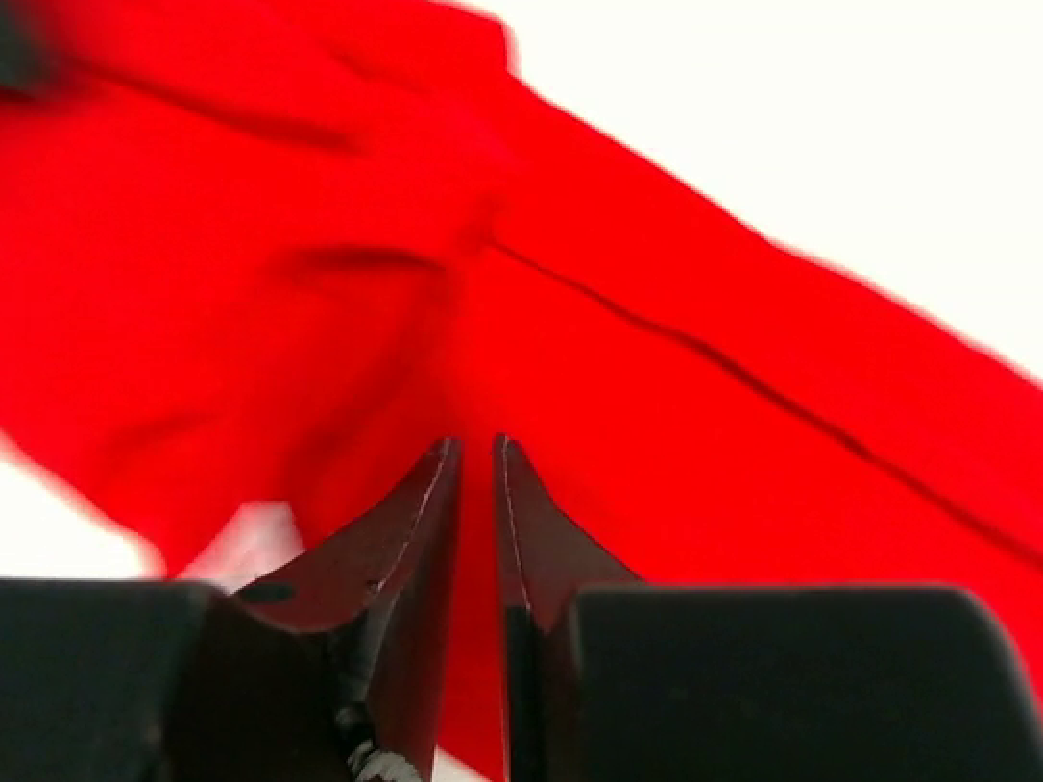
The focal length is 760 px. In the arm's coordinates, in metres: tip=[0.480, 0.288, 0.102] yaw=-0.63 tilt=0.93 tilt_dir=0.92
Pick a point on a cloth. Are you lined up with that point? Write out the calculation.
Cloth: at (283, 243)
Going straight down, the gripper lands at: (480, 442)
Offset right in the image ~ -0.053 m
Offset up in the image ~ 0.053 m
Image right, in the arm's axes = (cos(yaw), sin(yaw)) = (cos(-0.63), sin(-0.63)) = (0.808, -0.589)
Image up, in the arm's axes = (-sin(yaw), cos(yaw)) = (0.589, 0.808)
Move = offset right * image right + offset up * image up = -0.053 * (0.808, -0.589) + 0.053 * (0.589, 0.808) = (-0.012, 0.074) m
New position = tip + move = (0.480, 0.288) + (-0.012, 0.074) = (0.468, 0.362) m
Length of the move = sqrt((-0.012)**2 + 0.074**2) = 0.075 m
Lined up (within 0.02 m)? 0.075 >= 0.02, so no
